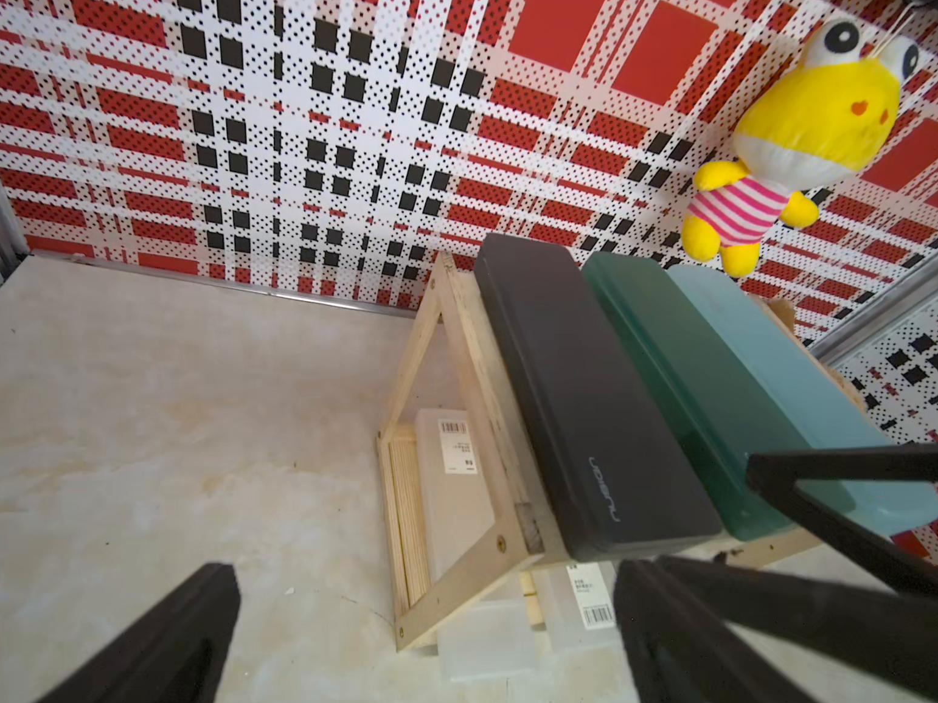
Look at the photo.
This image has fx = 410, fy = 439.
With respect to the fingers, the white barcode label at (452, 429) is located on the right.
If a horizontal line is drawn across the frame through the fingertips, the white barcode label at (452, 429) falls above it.
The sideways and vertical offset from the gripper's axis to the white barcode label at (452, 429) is 2.8 centimetres right and 16.3 centimetres down.
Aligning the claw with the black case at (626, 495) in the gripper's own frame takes 8.8 centimetres right and 4.5 centimetres down.
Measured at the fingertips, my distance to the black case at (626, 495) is 12.1 centimetres.
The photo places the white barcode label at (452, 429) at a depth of 41.0 centimetres.
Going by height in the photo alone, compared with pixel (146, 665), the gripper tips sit higher.
